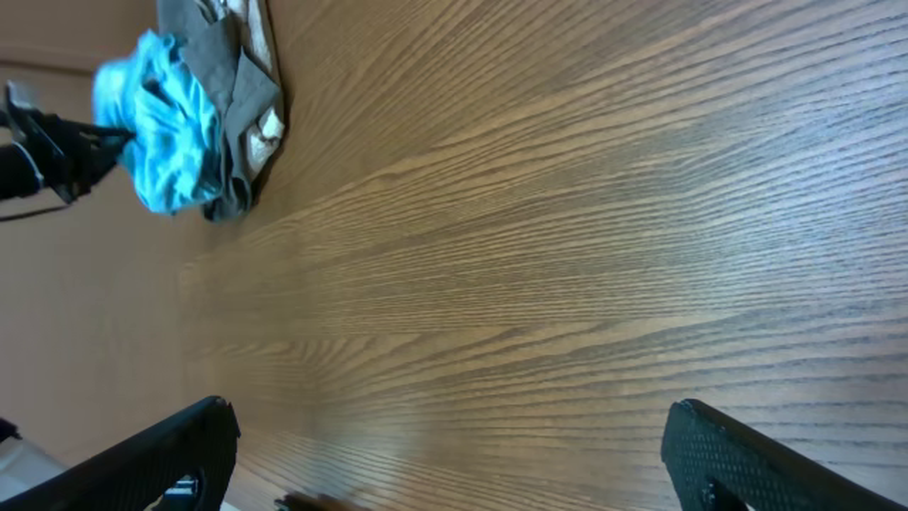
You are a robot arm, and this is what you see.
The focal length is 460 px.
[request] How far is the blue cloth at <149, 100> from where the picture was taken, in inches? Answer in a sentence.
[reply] The estimated depth of the blue cloth at <149, 100> from the camera is 23.1 in.
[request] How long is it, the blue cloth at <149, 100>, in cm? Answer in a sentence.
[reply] The real-world length of the blue cloth at <149, 100> comes to approximately 21.2 cm.
